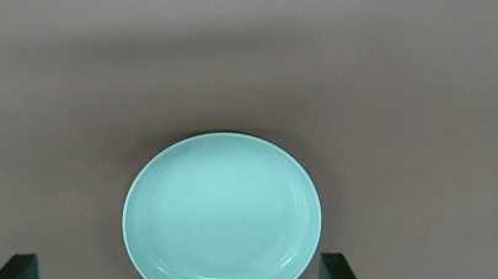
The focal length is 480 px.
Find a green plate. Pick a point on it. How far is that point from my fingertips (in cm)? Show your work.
Where the fingertips would meet: pixel (180, 264), depth ≈ 16.4 cm
Green plate: pixel (221, 220), depth ≈ 49.3 cm
Forward = object depth - fingertip depth = 49.3 - 16.4 = 32.9 cm
Right of the fingertips ≈ 2.2 cm
Down from the fingertips ≈ 7.9 cm
Total distance = sqrt(forward^2 + right^2 + down^2) = sqrt(32.9^2 + 2.2^2 + 7.9^2) = 33.9 cm
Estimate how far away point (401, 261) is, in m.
0.514
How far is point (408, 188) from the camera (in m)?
0.494
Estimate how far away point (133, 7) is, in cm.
44.5
